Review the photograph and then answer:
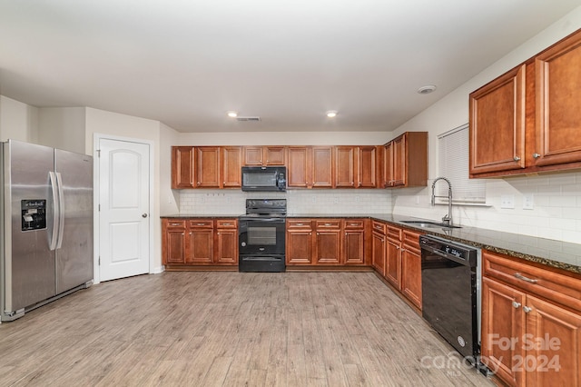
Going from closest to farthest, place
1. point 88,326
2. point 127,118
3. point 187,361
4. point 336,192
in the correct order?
point 187,361, point 88,326, point 127,118, point 336,192

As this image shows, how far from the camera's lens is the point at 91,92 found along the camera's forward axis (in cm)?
312

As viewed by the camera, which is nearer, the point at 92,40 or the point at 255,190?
the point at 92,40

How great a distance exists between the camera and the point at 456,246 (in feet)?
6.45

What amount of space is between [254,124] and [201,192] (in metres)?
1.64

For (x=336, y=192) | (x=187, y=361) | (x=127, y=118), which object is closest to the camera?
(x=187, y=361)

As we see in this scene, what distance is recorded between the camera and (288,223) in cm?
432

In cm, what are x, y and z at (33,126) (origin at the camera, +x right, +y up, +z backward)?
(-360, 93, -367)

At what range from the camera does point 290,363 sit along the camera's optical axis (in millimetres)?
1930

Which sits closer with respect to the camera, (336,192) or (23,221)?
(23,221)

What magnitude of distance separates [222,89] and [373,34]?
173 cm

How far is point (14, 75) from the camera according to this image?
8.86 feet

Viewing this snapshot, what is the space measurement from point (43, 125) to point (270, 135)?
3.37 m

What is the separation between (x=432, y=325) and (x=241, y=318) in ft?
5.88

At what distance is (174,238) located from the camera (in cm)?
432

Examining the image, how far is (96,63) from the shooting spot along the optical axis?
2436 mm

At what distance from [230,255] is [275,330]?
2.10 m

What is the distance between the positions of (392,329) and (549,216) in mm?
1530

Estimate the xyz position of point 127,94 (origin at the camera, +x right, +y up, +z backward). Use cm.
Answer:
(-196, 120, -316)

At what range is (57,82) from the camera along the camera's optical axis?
285 centimetres

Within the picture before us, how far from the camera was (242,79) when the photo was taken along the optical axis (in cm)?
274

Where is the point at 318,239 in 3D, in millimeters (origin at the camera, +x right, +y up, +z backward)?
(453, -749, -4289)

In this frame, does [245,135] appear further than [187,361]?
Yes
